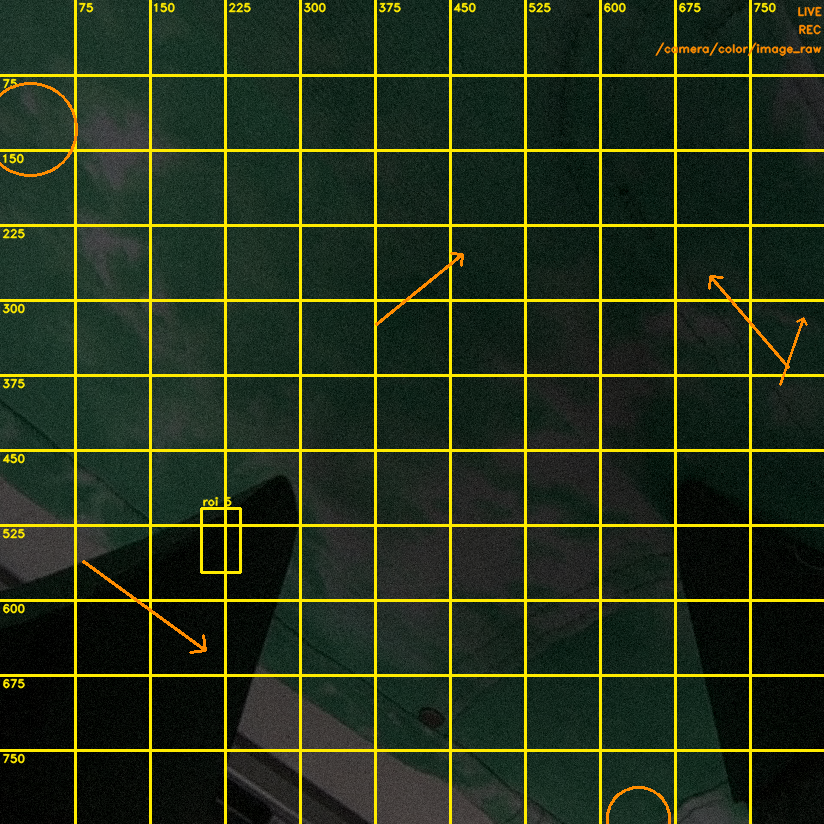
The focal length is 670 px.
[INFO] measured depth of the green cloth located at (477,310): 132 millimeters
